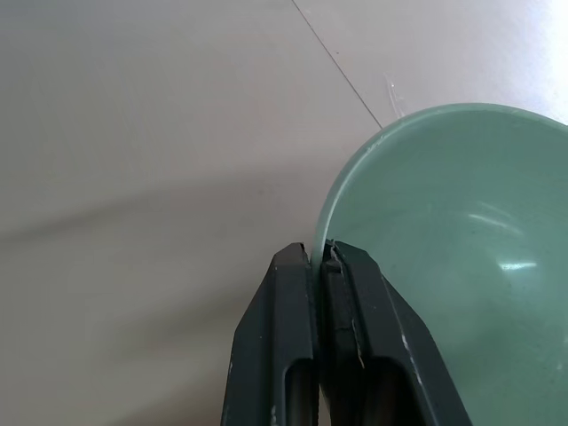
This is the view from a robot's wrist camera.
How far does pixel (480, 111) lie from the point of view of this shot? Roughly is fine. Write numbers in words.
Answer: eleven centimetres
Q: distance between the green bowl at (453, 257) and pixel (184, 296)? Roughly is fine. Write numbers in words.
Answer: ten centimetres
Estimate how far from the lens the green bowl at (453, 257) is. Roughly is fine. Write numbers in words.
Answer: thirteen centimetres
